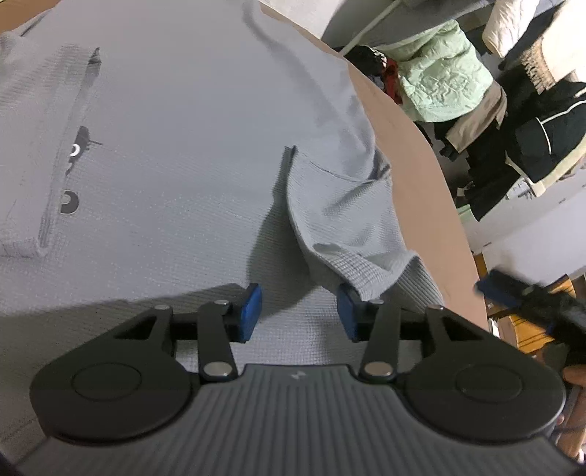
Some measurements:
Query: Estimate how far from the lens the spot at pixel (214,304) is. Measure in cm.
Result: 10.3 cm.
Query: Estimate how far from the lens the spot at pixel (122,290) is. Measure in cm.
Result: 11.0 cm.
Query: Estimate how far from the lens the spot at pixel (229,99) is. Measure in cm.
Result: 22.9 cm.
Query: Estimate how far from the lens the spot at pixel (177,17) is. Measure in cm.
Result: 24.1 cm.
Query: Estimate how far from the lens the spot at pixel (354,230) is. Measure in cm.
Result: 24.6 cm.
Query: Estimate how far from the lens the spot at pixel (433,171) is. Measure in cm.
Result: 62.2 cm.
